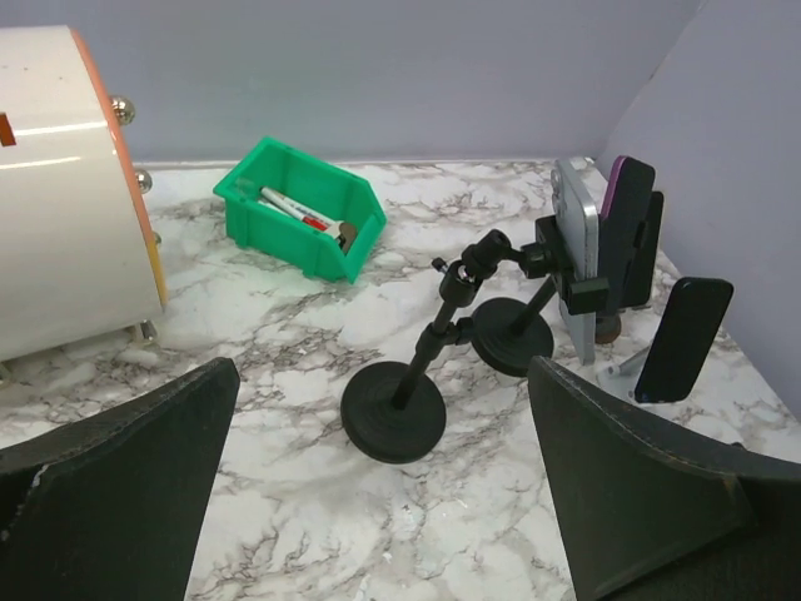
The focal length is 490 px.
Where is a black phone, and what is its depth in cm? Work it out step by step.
Pixel: (698, 301)
Edges: (658, 402), (707, 278)
Size in pixels = sqrt((707 - 658)^2 + (402 - 278)^2) = 133 px
Actual size ≈ 15.0 cm
Distance = focal length * actual size / size in pixels = 490 * 15.0 / 133 = 55.3 cm
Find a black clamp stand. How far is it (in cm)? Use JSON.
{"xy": [393, 406], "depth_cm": 50.2}
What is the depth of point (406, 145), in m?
0.776
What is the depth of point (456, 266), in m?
0.359
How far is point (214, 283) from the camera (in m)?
0.556
